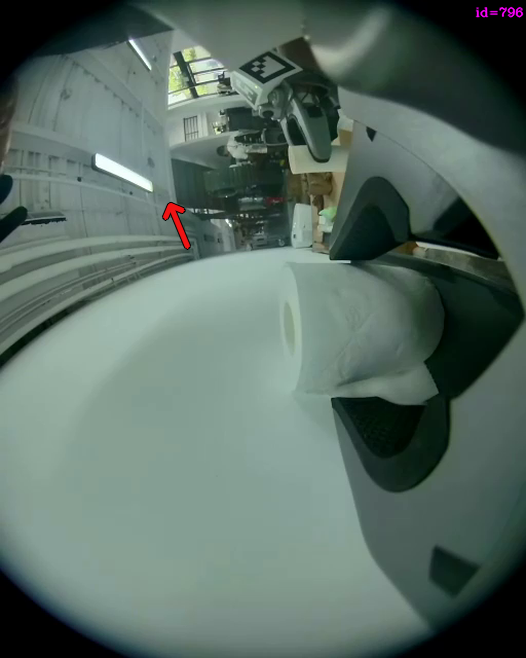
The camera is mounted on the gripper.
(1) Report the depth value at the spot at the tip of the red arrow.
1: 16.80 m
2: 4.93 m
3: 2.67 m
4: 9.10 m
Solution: 3: 2.67 m
